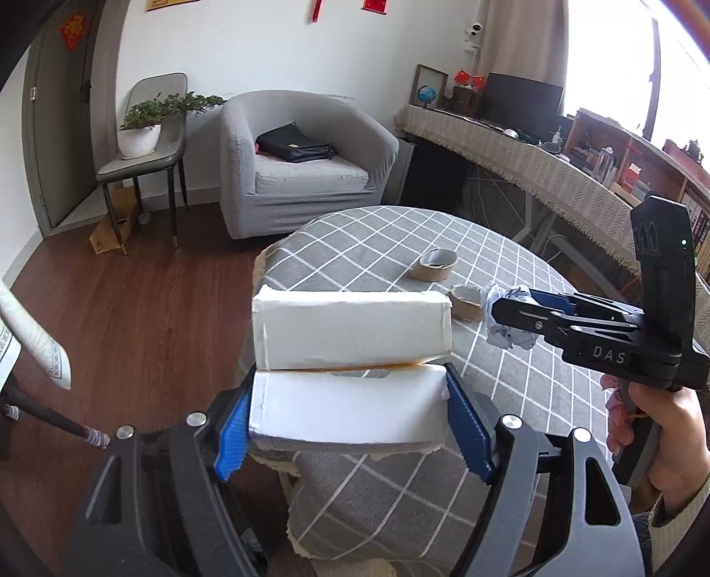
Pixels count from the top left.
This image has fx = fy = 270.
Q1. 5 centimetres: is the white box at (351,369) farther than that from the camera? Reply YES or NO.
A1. YES.

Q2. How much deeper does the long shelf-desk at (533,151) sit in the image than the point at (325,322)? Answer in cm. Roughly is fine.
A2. Approximately 66 centimetres.

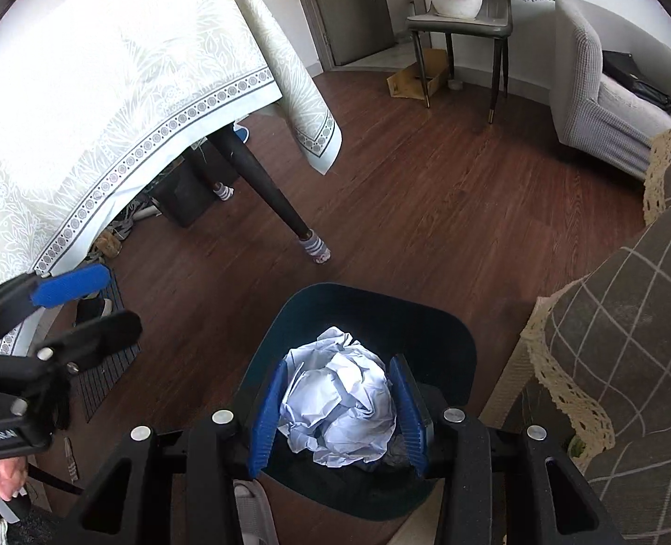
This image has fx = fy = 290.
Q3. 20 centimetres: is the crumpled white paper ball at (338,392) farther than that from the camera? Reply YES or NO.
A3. NO.

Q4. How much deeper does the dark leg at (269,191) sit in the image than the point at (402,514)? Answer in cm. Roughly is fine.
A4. Approximately 35 centimetres.

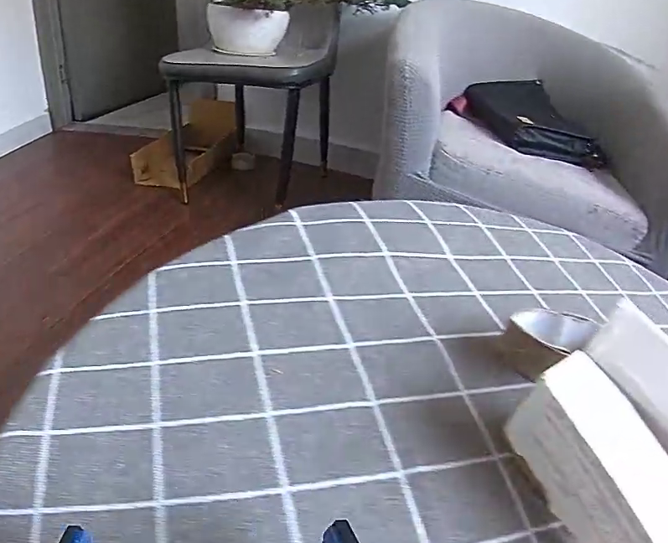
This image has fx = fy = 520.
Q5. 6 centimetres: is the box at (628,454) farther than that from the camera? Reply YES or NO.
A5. YES.

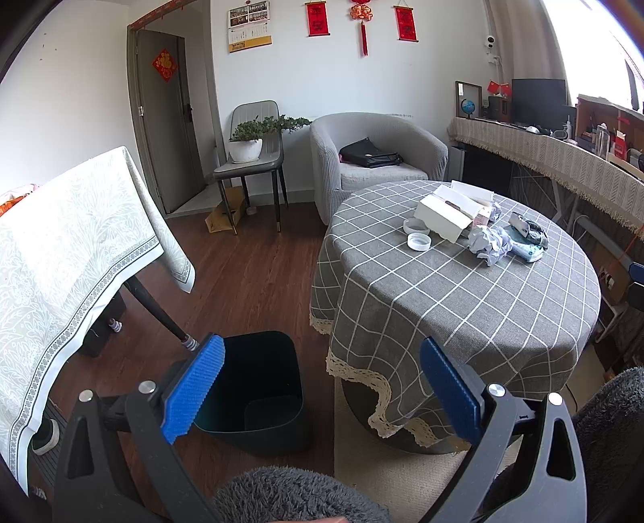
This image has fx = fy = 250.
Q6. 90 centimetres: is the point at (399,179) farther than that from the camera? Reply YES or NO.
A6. YES.

